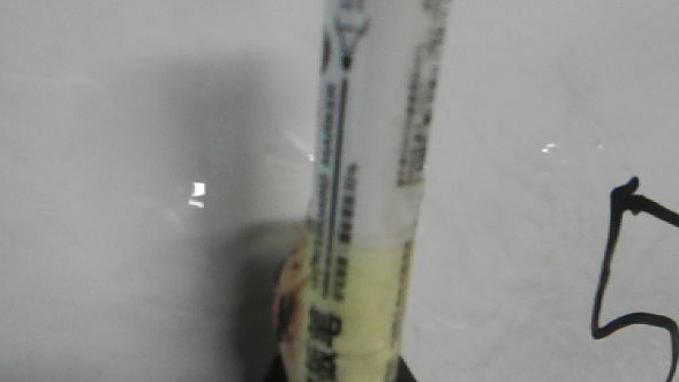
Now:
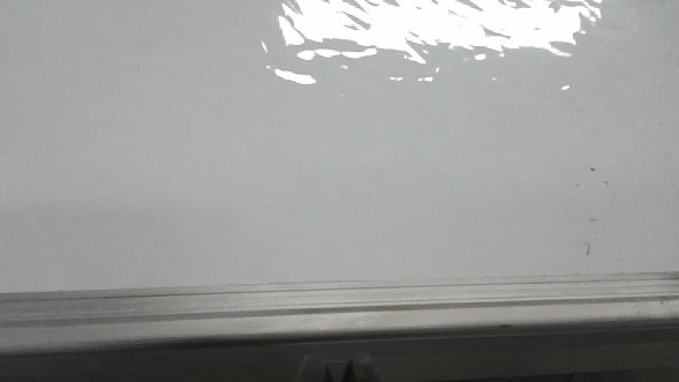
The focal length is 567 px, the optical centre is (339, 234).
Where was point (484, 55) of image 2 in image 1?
out of view
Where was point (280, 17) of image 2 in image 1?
out of view
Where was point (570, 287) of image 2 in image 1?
out of view
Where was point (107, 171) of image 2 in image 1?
out of view
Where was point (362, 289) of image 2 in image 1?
out of view
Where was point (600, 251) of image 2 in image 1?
out of view
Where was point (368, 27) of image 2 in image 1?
out of view
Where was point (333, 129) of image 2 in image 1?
out of view
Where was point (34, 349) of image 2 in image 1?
out of view
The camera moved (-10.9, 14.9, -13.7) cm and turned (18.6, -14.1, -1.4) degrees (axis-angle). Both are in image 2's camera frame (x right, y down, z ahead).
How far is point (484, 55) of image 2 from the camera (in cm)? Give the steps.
In image 1: out of view, so can't triangulate
Depth ≈ 22.0 cm
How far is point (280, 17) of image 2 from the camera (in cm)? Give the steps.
In image 1: out of view, so can't triangulate
Depth ≈ 20.7 cm
